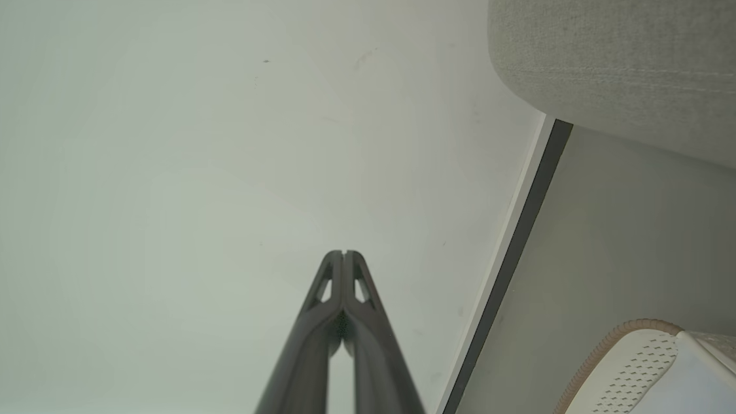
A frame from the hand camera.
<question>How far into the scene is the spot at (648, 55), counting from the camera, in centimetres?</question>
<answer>18.8 cm</answer>
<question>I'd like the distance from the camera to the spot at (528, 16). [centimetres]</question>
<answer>27.9 cm</answer>
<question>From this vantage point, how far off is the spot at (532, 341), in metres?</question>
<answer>0.721 m</answer>
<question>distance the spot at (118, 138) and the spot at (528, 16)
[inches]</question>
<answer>25.9 in</answer>
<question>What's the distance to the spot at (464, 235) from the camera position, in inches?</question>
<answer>29.7 in</answer>
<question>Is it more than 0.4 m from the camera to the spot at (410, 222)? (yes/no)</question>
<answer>yes</answer>
